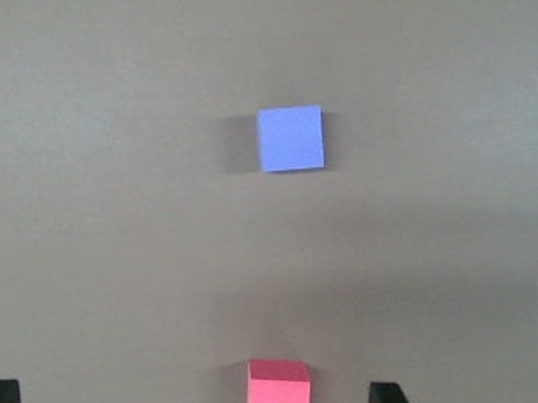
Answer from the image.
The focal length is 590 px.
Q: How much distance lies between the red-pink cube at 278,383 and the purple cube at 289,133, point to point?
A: 10 inches
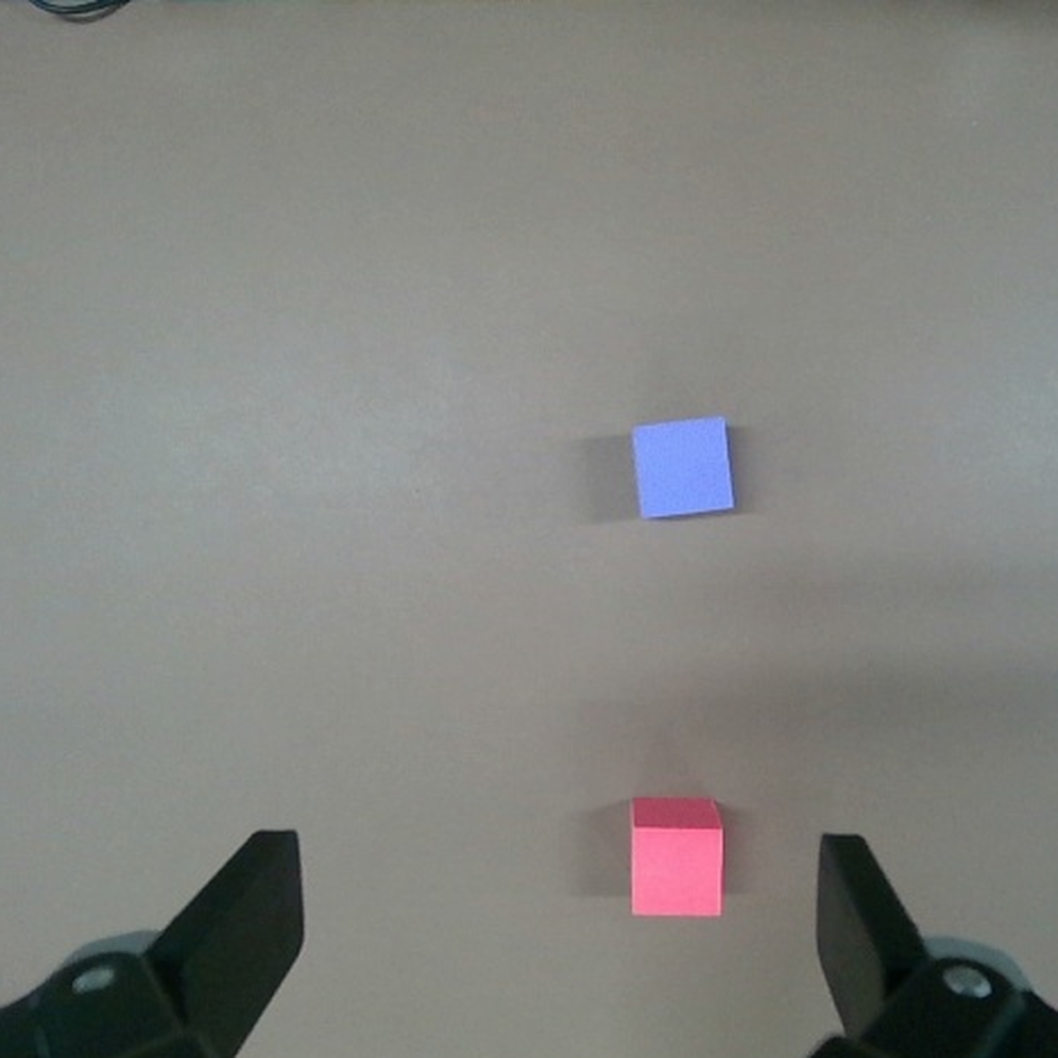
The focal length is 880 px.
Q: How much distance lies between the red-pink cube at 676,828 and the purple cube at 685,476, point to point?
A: 9 inches
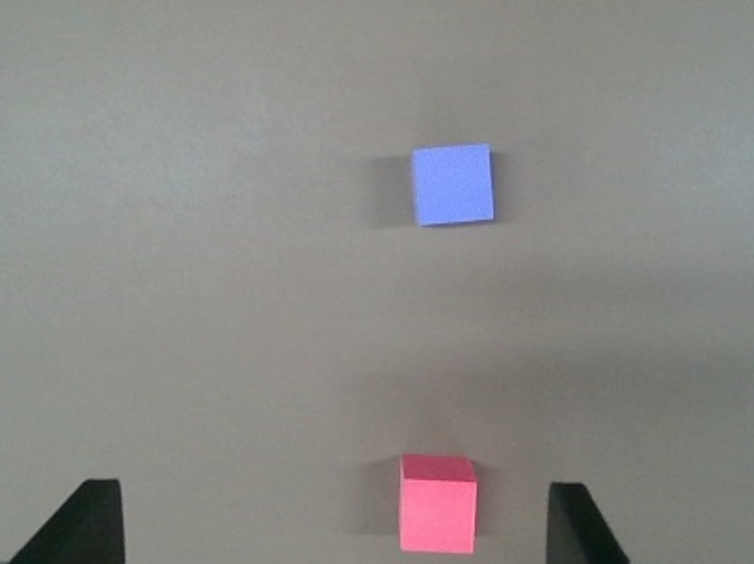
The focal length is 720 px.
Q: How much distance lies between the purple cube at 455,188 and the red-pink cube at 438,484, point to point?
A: 10 inches
